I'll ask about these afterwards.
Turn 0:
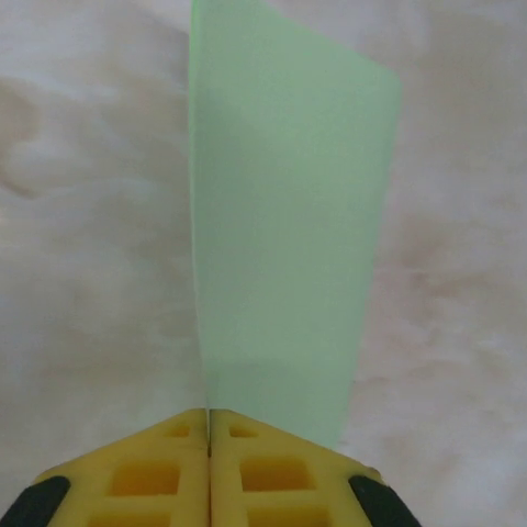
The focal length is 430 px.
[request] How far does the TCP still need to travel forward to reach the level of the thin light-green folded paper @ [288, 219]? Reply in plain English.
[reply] 63 millimeters along the approach axis.
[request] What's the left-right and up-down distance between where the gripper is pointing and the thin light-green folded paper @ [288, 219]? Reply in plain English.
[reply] 26 millimeters to the right and 26 millimeters up to line up with the thin light-green folded paper @ [288, 219].
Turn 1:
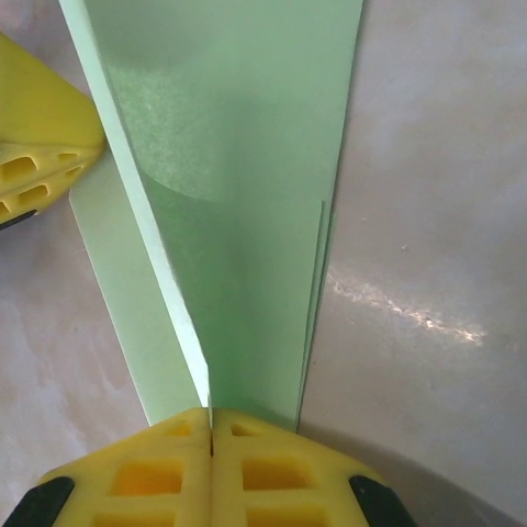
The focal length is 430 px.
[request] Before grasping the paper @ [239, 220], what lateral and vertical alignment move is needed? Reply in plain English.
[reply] The move is 8 millimeters to the right and 37 millimeters up.
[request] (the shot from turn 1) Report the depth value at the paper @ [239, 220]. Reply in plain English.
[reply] The camera is 106 millimeters from the paper @ [239, 220].
